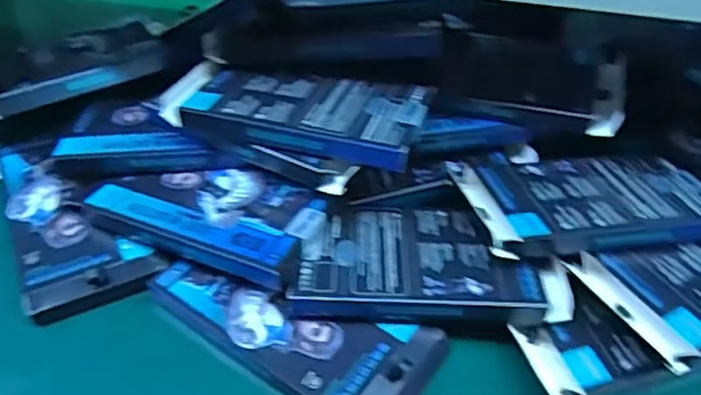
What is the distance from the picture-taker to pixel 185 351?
40.2 cm

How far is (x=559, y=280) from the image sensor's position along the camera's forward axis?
1.363ft

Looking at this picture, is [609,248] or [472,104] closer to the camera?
[609,248]

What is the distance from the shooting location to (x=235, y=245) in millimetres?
413

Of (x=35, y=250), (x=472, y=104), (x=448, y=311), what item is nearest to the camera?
(x=448, y=311)

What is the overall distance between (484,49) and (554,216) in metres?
0.184

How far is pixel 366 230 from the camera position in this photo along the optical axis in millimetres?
450

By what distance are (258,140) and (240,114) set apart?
0.070ft

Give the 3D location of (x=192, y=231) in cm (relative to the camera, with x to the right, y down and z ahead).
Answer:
(-10.4, 2.2, 42.8)

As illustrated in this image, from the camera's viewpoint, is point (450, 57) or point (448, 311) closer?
point (448, 311)

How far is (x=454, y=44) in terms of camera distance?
1.818 ft

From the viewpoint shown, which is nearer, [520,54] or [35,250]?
[35,250]

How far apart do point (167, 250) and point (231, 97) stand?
0.115 m

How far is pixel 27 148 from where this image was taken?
1.716 feet

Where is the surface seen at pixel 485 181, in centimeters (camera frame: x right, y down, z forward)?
(9.8, -1.2, 46.8)

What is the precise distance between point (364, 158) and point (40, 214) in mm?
241

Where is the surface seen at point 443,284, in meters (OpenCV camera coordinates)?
(0.059, 0.056, 0.413)

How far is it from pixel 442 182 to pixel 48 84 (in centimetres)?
31.1

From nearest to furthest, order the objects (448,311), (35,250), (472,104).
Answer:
1. (448,311)
2. (35,250)
3. (472,104)

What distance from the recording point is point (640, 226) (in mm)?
429

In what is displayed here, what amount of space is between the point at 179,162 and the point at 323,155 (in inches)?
4.68

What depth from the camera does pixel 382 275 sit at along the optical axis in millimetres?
416

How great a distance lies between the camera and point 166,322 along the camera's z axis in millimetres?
413
